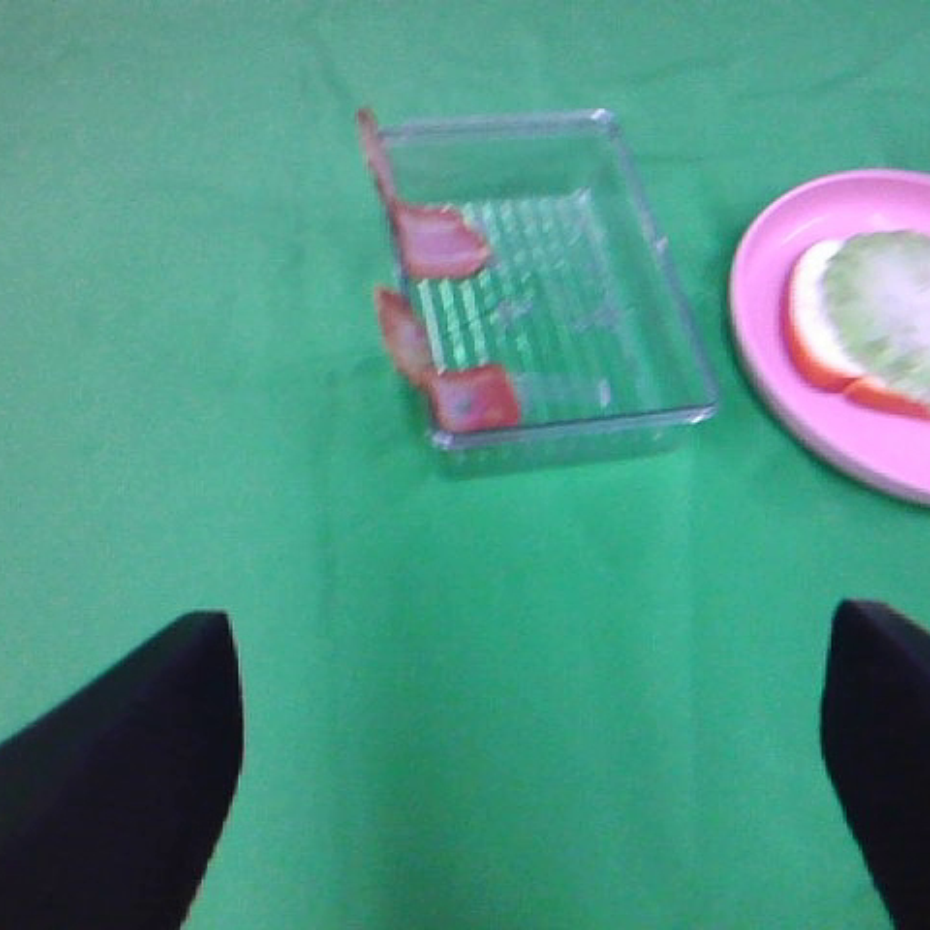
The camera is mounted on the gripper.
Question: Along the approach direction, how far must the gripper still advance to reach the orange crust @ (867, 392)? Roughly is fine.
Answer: 14 in.

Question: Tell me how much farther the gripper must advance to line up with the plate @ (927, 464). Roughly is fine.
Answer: 13 in.

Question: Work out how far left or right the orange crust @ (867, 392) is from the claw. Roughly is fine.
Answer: 7 in right.

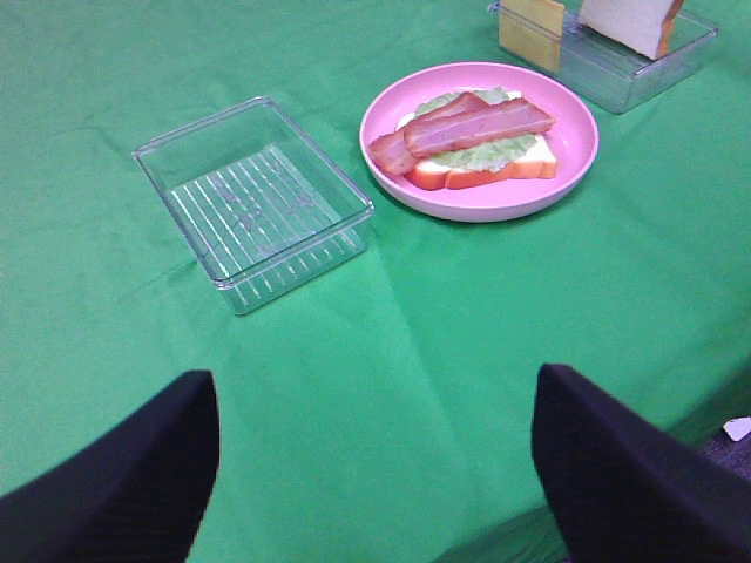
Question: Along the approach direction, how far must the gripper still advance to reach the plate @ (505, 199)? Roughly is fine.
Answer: 15 in.

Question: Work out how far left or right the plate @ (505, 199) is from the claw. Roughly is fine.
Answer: 5 in right.

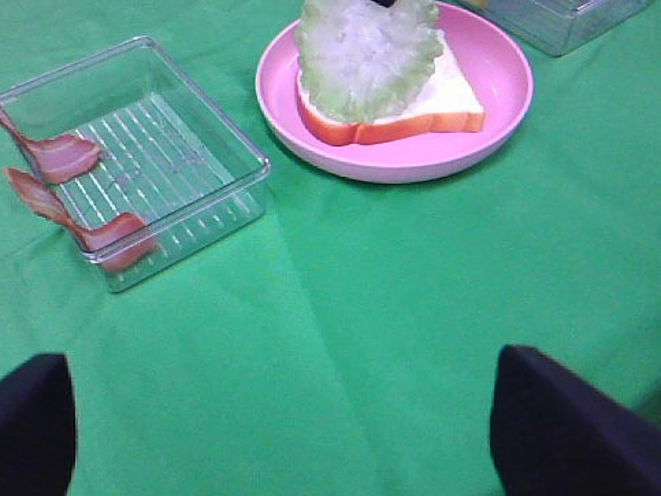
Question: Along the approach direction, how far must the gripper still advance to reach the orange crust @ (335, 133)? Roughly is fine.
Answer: 16 in.

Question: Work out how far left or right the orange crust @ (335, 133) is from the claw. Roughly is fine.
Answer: 2 in right.

